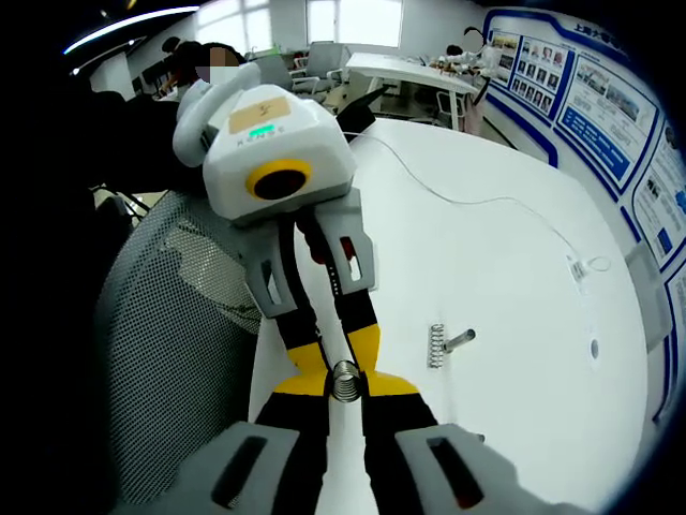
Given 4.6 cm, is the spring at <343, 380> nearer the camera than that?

No

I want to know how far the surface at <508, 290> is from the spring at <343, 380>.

Just about 29.9 cm.

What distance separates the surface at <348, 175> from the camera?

Approximately 10.4 cm.

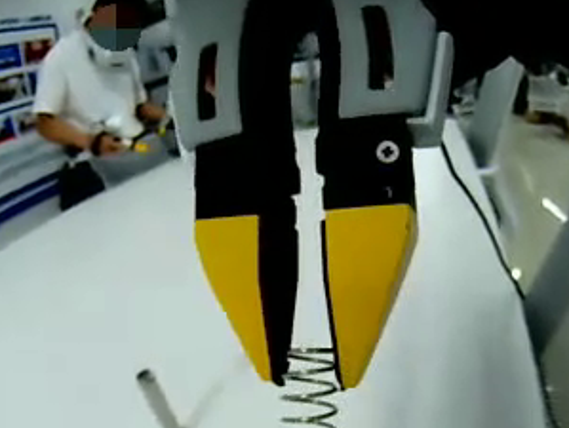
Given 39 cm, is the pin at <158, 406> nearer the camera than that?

Yes

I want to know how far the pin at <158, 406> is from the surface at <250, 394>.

Just about 7.2 cm.

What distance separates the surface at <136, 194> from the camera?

Approximately 108.4 cm.

